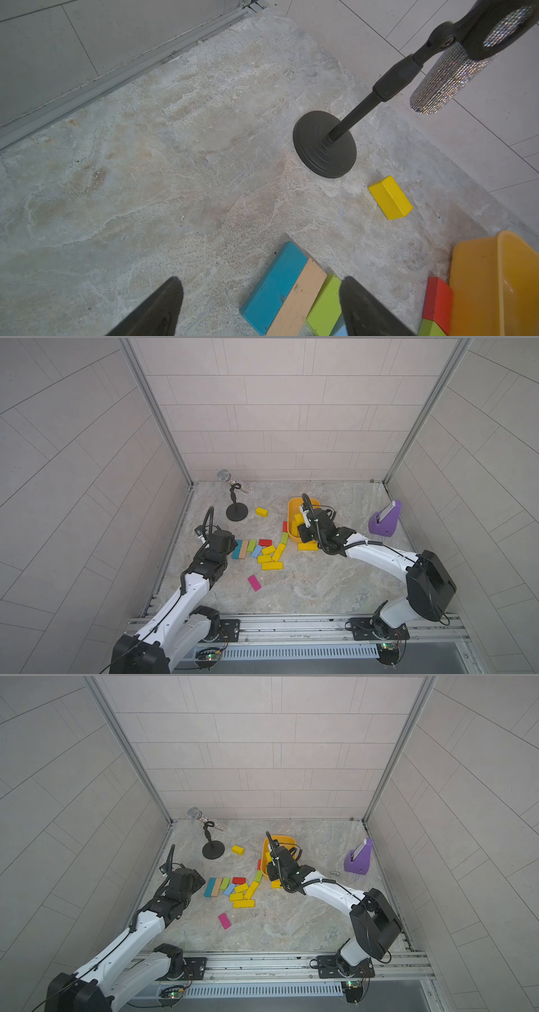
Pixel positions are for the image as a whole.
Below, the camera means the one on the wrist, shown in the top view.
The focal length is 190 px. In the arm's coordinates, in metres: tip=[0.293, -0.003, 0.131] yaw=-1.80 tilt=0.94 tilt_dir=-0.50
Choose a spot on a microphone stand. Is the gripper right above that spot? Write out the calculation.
Microphone stand: at (325, 146)
Spot straight below the gripper: (223, 273)
Offset right in the image ≈ 0.135 m
Offset up in the image ≈ 0.161 m
Image right, in the arm's axes = (cos(yaw), sin(yaw)) = (cos(-1.80), sin(-1.80)) = (-0.227, -0.974)
Image up, in the arm's axes = (-sin(yaw), cos(yaw)) = (0.974, -0.227)
Move = offset right × image right + offset up × image up = 0.135 × (-0.227, -0.974) + 0.161 × (0.974, -0.227) = (0.126, -0.168) m
Goal = tip + move = (0.293, -0.003) + (0.126, -0.168) = (0.419, -0.171) m
Distance to move = √(0.126² + (-0.168)²) = 0.210 m
Lined up (within 0.02 m)? 0.210 ≥ 0.02, so no
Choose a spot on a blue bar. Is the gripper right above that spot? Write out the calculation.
Blue bar: at (276, 279)
Spot straight below the gripper: (223, 273)
Offset right in the image ≈ 0.054 m
Offset up in the image ≈ -0.005 m
Image right, in the arm's axes = (cos(yaw), sin(yaw)) = (cos(-1.80), sin(-1.80)) = (-0.227, -0.974)
Image up, in the arm's axes = (-sin(yaw), cos(yaw)) = (0.974, -0.227)
Move = offset right × image right + offset up × image up = 0.054 × (-0.227, -0.974) + (-0.005) × (0.974, -0.227) = (-0.017, -0.051) m
Goal = tip + move = (0.293, -0.003) + (-0.017, -0.051) = (0.276, -0.054) m
Distance to move = √((-0.017)² + (-0.051)²) = 0.054 m
Lined up (within 0.02 m)? 0.054 ≥ 0.02, so no
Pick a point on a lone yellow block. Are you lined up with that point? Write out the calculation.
Lone yellow block: at (391, 197)
Spot straight below the gripper: (223, 273)
Offset right in the image ≈ 0.234 m
Offset up in the image ≈ 0.093 m
Image right, in the arm's axes = (cos(yaw), sin(yaw)) = (cos(-1.80), sin(-1.80)) = (-0.227, -0.974)
Image up, in the arm's axes = (-sin(yaw), cos(yaw)) = (0.974, -0.227)
Move = offset right × image right + offset up × image up = 0.234 × (-0.227, -0.974) + 0.093 × (0.974, -0.227) = (0.037, -0.249) m
Goal = tip + move = (0.293, -0.003) + (0.037, -0.249) = (0.330, -0.252) m
Distance to move = √(0.037² + (-0.249)²) = 0.252 m
Lined up (within 0.02 m)? 0.252 ≥ 0.02, so no
